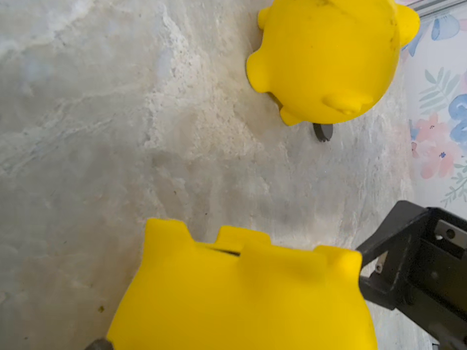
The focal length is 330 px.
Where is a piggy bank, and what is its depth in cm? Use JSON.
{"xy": [336, 27], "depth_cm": 20.8}
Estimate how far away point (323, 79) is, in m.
0.218
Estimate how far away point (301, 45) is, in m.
0.216
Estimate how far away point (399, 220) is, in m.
0.201
